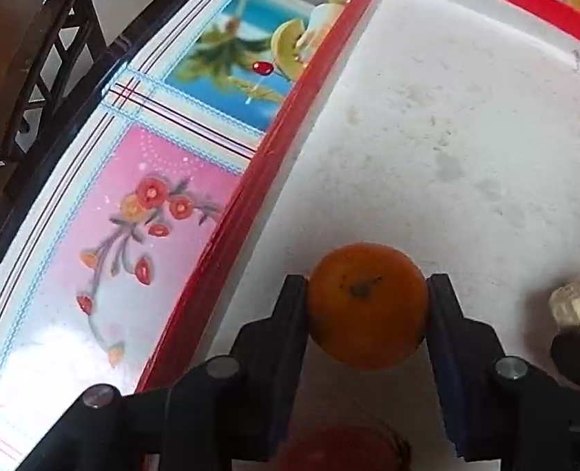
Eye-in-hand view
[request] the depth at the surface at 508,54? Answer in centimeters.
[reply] Estimated at 18.9 cm.
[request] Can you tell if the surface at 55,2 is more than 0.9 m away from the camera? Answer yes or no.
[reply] no
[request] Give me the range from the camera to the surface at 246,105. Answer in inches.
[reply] Roughly 6.6 in.
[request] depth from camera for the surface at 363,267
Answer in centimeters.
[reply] 10.2 cm, roughly.
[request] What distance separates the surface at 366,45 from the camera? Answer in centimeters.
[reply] 18.6 cm from the camera.
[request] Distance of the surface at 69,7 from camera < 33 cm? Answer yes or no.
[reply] no
